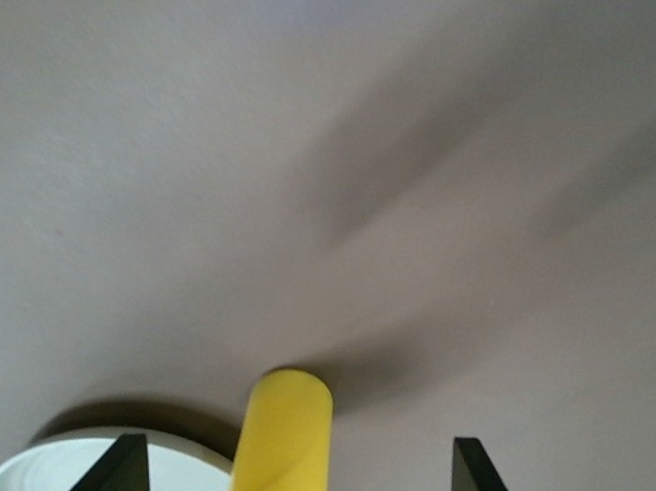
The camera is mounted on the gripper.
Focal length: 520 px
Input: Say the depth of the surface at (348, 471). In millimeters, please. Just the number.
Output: 333
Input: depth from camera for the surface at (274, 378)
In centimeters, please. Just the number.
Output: 29.4
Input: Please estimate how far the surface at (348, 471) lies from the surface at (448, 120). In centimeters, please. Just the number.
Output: 23.1
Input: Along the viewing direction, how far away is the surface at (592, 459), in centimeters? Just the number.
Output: 32.0
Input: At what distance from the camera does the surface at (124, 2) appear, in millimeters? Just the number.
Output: 218
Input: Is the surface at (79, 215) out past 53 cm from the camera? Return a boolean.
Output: false
